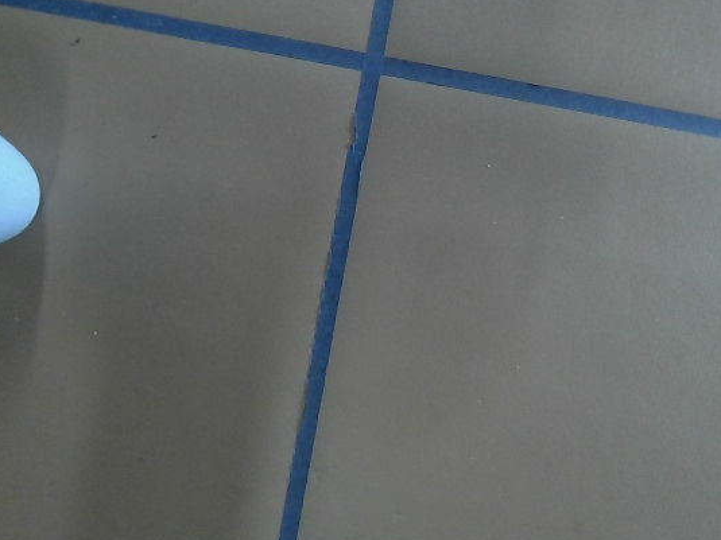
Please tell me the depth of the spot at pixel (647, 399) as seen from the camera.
13.5 inches
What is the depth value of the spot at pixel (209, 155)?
13.5 inches
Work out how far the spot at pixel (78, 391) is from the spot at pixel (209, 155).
5.8 inches
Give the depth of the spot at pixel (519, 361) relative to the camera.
13.5 inches
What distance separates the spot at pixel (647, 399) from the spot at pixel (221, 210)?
10.2 inches
